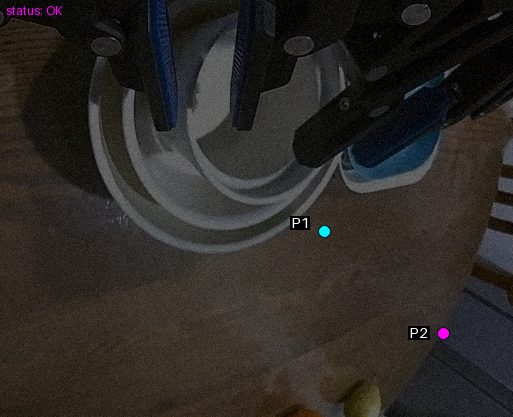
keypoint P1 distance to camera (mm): 324
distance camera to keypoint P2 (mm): 1243
